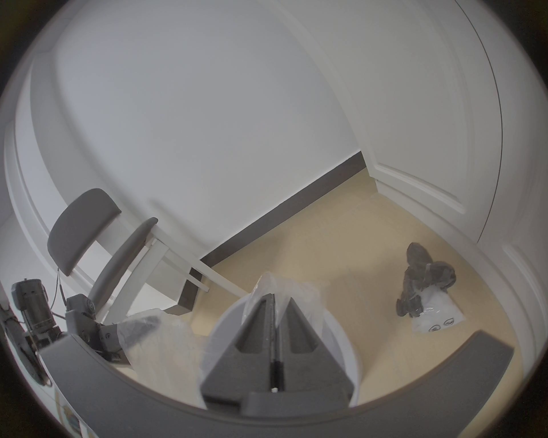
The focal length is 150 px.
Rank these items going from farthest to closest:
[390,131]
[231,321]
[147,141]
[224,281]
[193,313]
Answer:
[193,313] > [147,141] > [224,281] > [390,131] > [231,321]

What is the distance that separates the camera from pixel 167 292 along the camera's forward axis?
2.042 ft

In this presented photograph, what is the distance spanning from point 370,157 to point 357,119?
0.127m

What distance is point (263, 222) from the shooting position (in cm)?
76.1

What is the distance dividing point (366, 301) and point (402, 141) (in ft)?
1.225

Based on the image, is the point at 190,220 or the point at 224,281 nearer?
the point at 224,281

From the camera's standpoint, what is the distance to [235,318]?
214mm

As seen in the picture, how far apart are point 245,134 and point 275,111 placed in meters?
0.149

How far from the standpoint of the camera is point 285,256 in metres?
0.584

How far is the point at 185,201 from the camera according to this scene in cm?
65.7

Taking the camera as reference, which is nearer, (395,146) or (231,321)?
(231,321)

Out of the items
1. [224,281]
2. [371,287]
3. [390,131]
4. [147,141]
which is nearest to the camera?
[390,131]

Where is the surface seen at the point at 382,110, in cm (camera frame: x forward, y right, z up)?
(22.1, 22.8, 23.0)

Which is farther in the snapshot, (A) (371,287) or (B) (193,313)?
(B) (193,313)

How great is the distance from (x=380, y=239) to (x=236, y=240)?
0.677 metres

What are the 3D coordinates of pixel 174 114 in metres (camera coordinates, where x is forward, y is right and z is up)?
(0.454, -0.411, 0.435)

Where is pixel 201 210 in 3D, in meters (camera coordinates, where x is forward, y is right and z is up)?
(0.692, -0.363, 0.045)

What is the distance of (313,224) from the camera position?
2.019ft

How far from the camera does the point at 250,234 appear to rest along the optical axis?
2.590ft

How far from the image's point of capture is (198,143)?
1.749 ft

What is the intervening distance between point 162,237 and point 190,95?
552 mm

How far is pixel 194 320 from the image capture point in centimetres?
60.6

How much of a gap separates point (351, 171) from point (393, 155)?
0.388m
